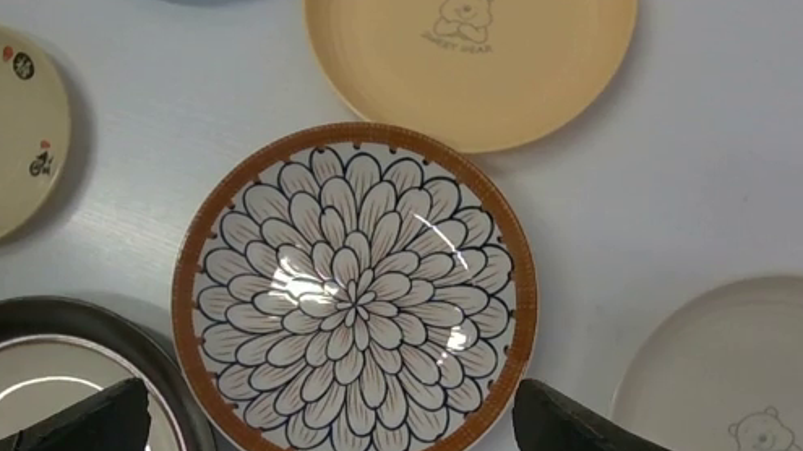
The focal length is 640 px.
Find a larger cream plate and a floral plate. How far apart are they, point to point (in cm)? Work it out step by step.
Larger cream plate: at (760, 398), depth: about 36.5 cm
Floral plate: at (354, 300), depth: about 38.5 cm
Difference in the image plane: about 24.1 cm
Depth difference = 38.5 - 36.5 = 2.0 cm
Distance = sqrt(difference in the image plane^2 + depth difference^2) = sqrt(24.1^2 + 2.0^2) = 24.2 cm
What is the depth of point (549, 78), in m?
0.390
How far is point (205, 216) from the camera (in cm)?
36.8
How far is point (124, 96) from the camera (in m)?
0.415
